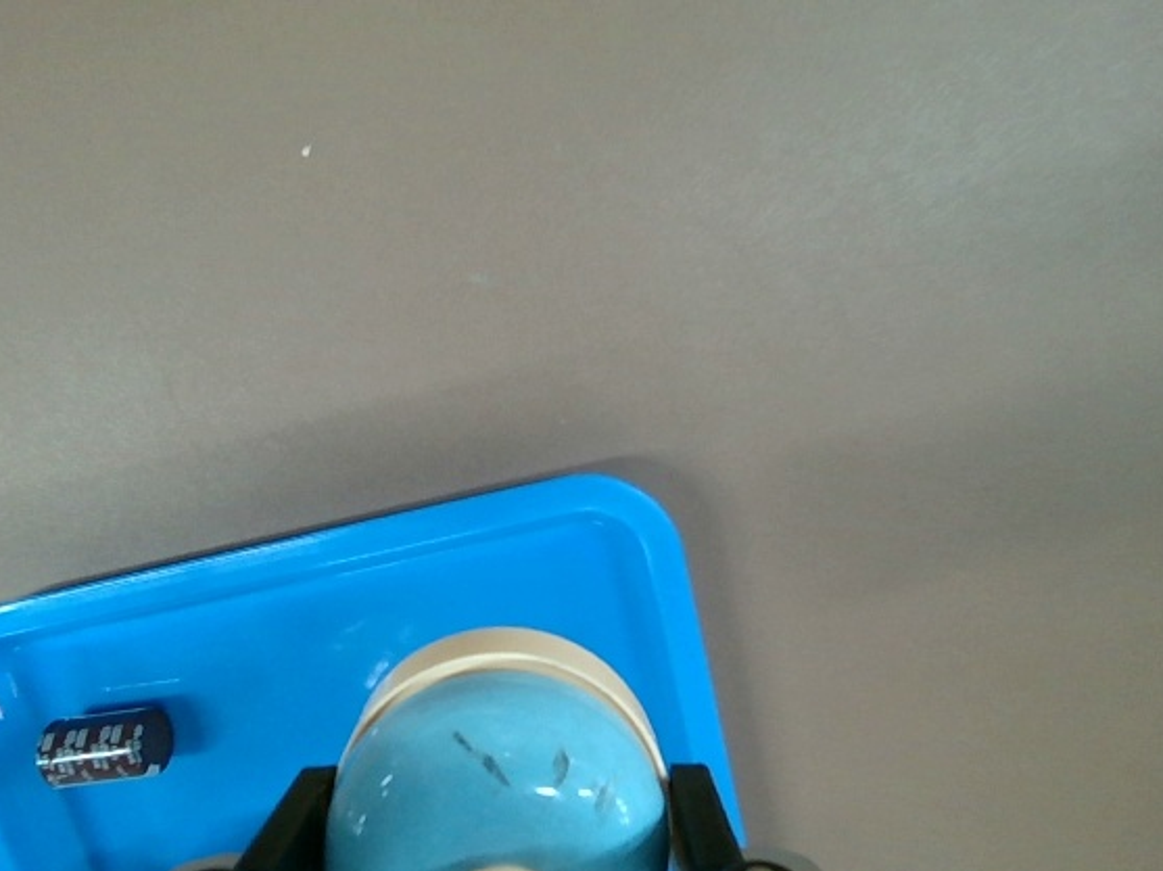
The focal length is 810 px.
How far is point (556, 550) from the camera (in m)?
0.336
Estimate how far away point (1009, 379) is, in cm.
31.3
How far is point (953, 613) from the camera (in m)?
0.335
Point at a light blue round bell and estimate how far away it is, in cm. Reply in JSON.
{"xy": [502, 836], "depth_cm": 11.7}
